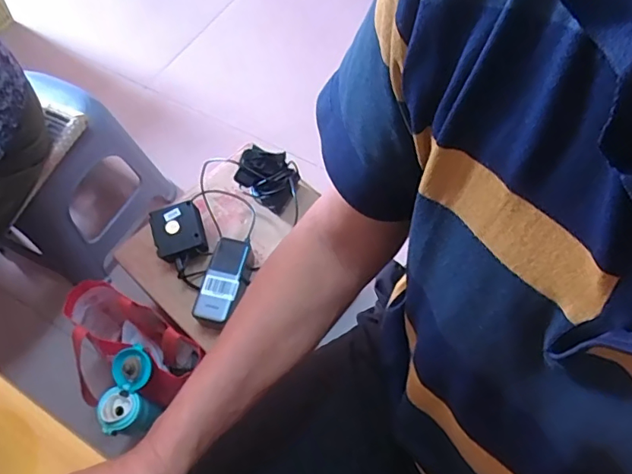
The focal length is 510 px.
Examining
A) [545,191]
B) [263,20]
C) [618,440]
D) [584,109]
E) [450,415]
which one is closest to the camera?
[584,109]

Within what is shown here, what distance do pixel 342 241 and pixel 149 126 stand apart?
3.292ft

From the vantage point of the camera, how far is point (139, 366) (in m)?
0.74

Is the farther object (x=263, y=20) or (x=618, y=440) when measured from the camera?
(x=263, y=20)

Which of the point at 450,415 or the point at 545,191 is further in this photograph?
the point at 450,415

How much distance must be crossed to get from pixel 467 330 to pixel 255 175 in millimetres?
569

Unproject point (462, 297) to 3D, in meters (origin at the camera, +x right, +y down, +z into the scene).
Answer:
(0.090, 0.037, 0.314)

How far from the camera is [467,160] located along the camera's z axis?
0.26 meters

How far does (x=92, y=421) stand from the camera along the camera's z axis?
1016 mm

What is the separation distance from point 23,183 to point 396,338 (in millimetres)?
597

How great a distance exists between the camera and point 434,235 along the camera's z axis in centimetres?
31.4

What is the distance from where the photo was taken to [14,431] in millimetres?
451

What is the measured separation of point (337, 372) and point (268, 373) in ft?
0.49

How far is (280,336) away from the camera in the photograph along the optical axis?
0.42m

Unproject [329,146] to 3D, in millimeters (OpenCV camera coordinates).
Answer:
(10, -68, 383)

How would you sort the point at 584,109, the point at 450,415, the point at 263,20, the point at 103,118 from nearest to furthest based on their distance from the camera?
1. the point at 584,109
2. the point at 450,415
3. the point at 103,118
4. the point at 263,20

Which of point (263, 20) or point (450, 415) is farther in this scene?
point (263, 20)

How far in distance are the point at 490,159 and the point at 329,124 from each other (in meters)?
0.16

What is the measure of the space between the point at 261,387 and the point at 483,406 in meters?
0.17

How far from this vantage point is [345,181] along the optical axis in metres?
0.37

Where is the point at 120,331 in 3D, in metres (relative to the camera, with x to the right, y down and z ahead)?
(-0.368, 0.178, 0.960)

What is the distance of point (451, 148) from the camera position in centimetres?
26.5

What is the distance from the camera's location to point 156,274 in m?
0.81
